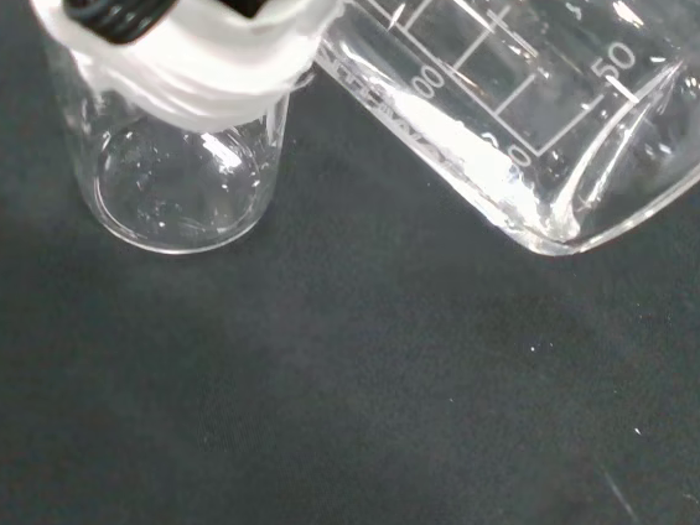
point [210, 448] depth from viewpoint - 22 centimetres
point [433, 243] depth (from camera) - 27 centimetres
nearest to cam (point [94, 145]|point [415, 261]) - point [94, 145]
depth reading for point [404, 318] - 25 centimetres
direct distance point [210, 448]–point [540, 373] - 11 centimetres
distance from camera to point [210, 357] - 23 centimetres
